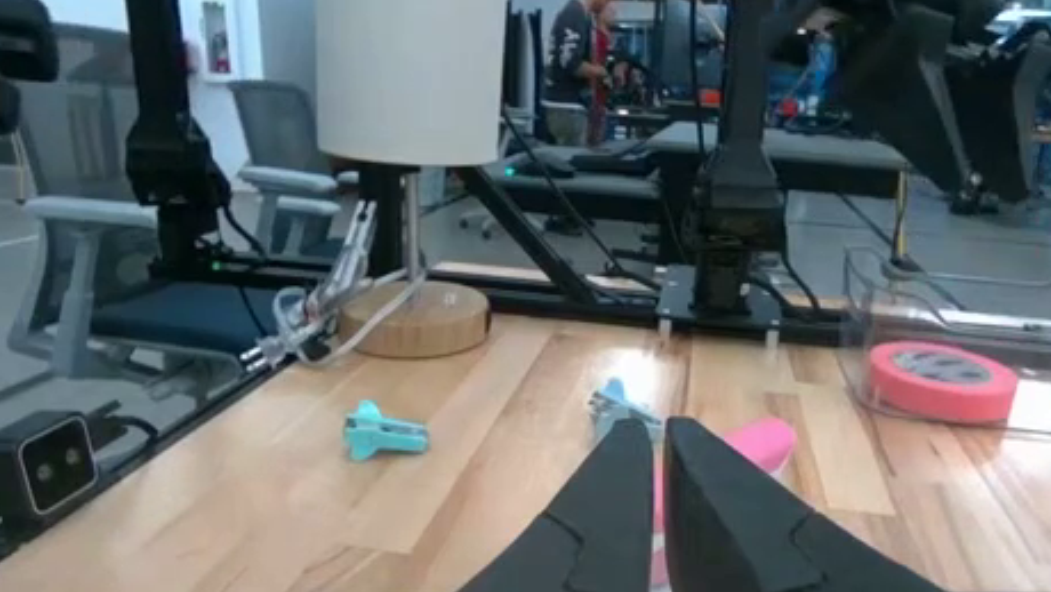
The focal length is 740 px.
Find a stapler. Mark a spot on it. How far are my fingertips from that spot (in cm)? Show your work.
Where the fingertips would meet: at (661, 449), depth ≈ 10.9 cm
Stapler: at (375, 433), depth ≈ 48.7 cm
Ahead = object depth − fingertip depth = 48.7 − 10.9 = 37.8 cm
Right of the fingertips ≈ -15.1 cm
Down from the fingertips ≈ 5.4 cm
Straight-line distance = √(ahead² + right² + down²) = √(37.8² + (-15.1)² + 5.4²) = 41.1 cm
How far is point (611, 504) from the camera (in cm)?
7.6
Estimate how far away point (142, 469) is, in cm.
45.7
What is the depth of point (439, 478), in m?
0.470
